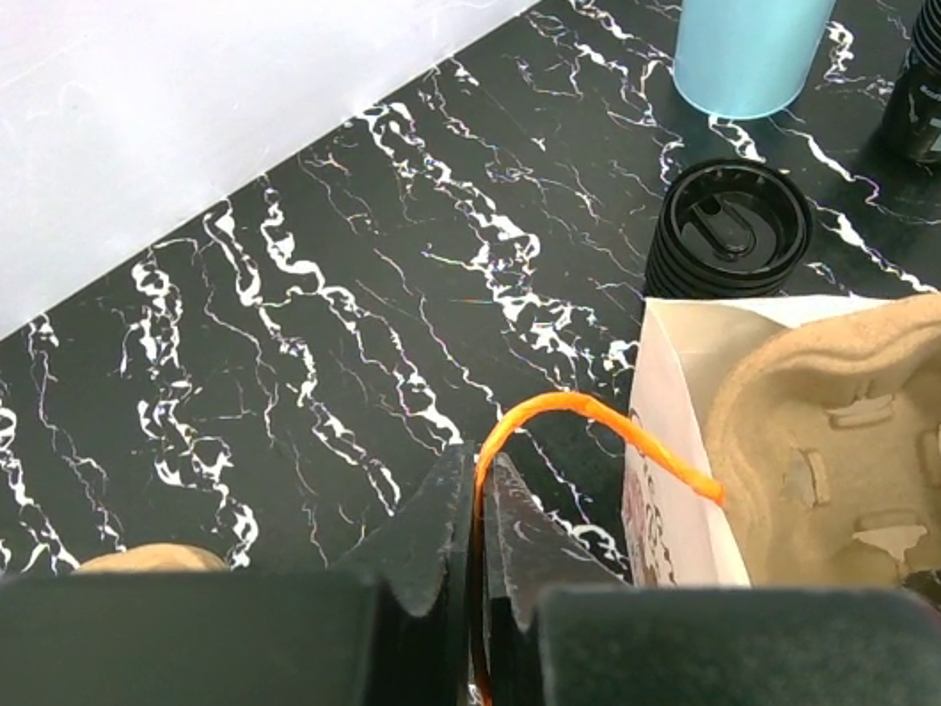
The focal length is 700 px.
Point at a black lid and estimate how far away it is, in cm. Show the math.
Location: (735, 222)
Endpoints: (657, 228), (810, 228)
Size in pixels = 810 - 657 = 153 px
Actual size ≈ 9.0 cm
Depth = focal length × actual size / size in pixels = 700 × 9.0 / 153 = 41.2 cm
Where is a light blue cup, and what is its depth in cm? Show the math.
Location: (757, 0)
Endpoints: (680, 20), (820, 36)
Size in pixels = √((820 - 680)² + (36 - 20)²) = 141 px
Actual size ≈ 10.0 cm
Depth = focal length × actual size / size in pixels = 700 × 10.0 / 141 = 49.6 cm
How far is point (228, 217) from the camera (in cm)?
57.7
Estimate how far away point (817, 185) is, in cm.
51.8
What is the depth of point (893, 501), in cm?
23.2
